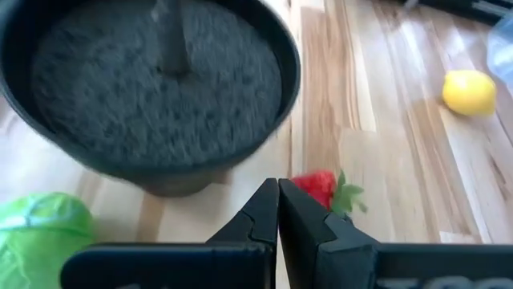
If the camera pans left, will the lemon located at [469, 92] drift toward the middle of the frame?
no
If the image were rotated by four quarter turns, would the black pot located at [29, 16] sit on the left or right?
left
